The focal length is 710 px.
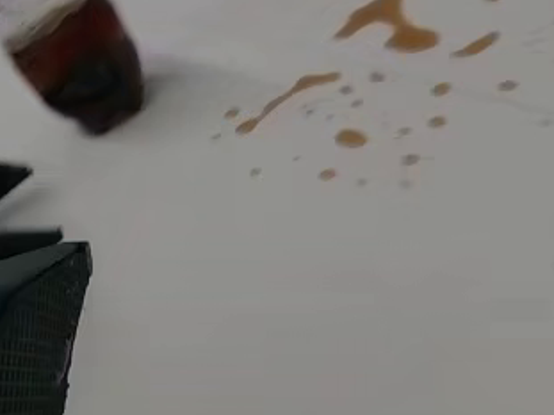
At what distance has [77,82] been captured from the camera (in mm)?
414

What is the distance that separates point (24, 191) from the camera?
42.5 centimetres

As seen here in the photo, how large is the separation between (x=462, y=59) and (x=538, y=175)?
3.76 inches

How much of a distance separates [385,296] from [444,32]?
0.18 meters

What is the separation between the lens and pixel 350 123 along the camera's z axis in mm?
364

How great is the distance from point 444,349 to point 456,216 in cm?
6.5

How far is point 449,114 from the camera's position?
0.34 metres

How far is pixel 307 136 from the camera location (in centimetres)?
36.8

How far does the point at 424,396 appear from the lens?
0.25 meters

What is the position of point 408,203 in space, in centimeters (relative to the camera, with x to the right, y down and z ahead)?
(5.8, -0.1, 31.1)

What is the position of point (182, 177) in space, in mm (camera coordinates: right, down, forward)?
(-50, -16, 380)

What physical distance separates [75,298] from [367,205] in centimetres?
23.2

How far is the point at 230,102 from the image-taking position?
16.36 inches

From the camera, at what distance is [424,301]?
10.74 inches

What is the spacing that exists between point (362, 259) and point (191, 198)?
4.24 inches

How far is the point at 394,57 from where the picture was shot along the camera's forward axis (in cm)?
39.0

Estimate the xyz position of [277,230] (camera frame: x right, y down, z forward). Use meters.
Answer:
(0.000, 0.011, 0.327)

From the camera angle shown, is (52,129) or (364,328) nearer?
(364,328)

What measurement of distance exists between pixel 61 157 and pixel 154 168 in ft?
0.26

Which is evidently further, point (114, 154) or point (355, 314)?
point (114, 154)
